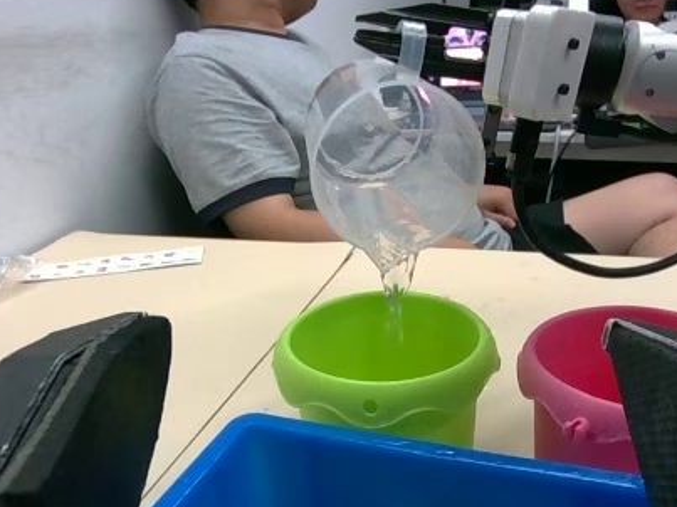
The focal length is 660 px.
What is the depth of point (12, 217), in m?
0.749
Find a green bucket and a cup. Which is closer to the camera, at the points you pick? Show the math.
Green bucket: at (385, 366), depth ~ 40.8 cm
Cup: at (392, 165), depth ~ 35.1 cm
Compare the depths: 35.1 < 40.8
Closer: cup
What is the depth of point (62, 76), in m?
0.804
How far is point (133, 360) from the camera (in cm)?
8.1
